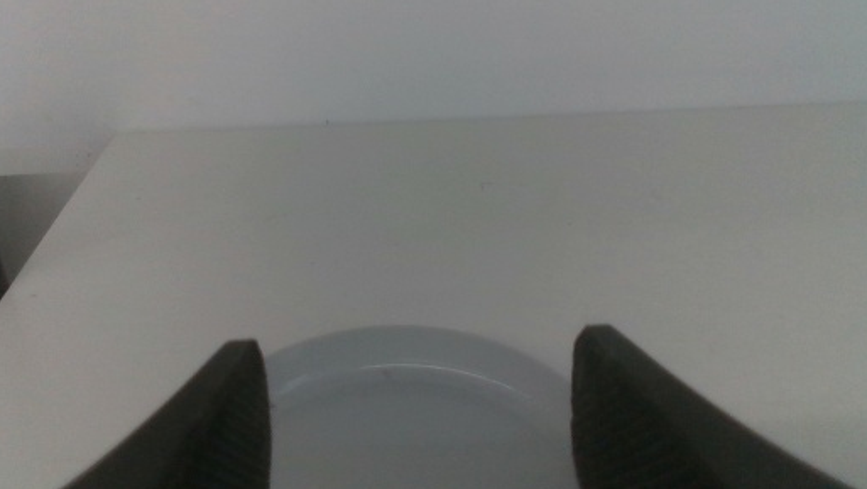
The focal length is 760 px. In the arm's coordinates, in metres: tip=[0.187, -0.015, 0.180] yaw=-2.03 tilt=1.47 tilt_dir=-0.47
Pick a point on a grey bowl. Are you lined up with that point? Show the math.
Grey bowl: at (401, 396)
Going straight down, the gripper lands: below the picture
Error right in the picture: about 0.001 m
Error up in the picture: about 0.182 m
Picture right, in the arm's axes = (cos(yaw), sin(yaw)) = (cos(-2.03), sin(-2.03)) = (-0.443, -0.896)
Picture up, in the arm's axes = (-sin(yaw), cos(yaw)) = (0.896, -0.443)
Move = error right * picture right + error up * picture up = 0.001 * (-0.443, -0.896) + 0.182 * (0.896, -0.443) = (0.163, -0.082) m
Target = tip + move = (0.187, -0.015) + (0.163, -0.082) = (0.350, -0.097) m
Distance to move = sqrt(0.163^2 + (-0.082)^2) = 0.182 m
Lined up (within 0.02 m)? 0.182 >= 0.02, so no
